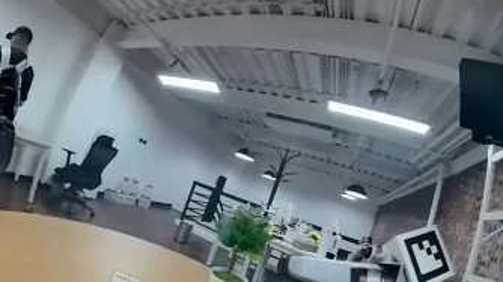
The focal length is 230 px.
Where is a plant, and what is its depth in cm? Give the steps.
Pixel: (243, 229)
Edges: (221, 245), (269, 231)
Size in pixels = sqrt((269 - 221)**2 + (245 - 231)**2) = 50 px
Physical size ~ 13.4 cm
Distance = focal length * physical size / size in pixels = 230 * 13.4 / 50 = 61.6 cm
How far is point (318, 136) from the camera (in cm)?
439.6
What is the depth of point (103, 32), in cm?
307.3
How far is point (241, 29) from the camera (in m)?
2.380
